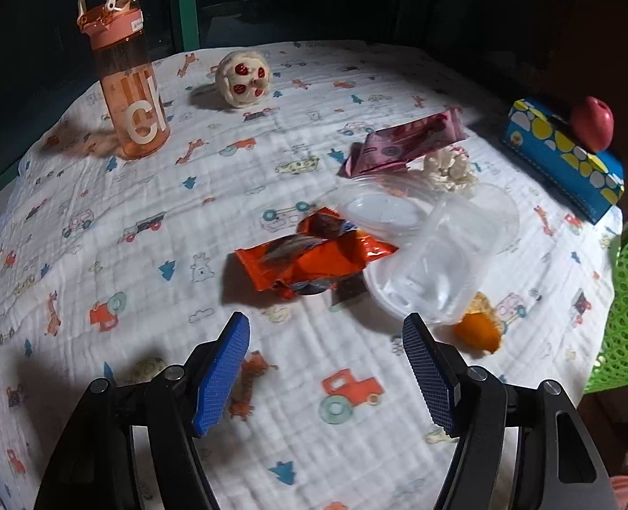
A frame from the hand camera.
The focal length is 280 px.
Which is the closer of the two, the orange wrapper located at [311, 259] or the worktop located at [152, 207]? The orange wrapper
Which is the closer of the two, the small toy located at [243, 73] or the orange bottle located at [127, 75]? The orange bottle
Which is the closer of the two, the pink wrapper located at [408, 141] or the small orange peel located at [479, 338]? The small orange peel
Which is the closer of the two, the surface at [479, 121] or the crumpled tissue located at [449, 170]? The crumpled tissue located at [449, 170]
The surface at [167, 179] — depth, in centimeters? 27.5 cm
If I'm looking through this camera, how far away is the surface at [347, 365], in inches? 7.1 in
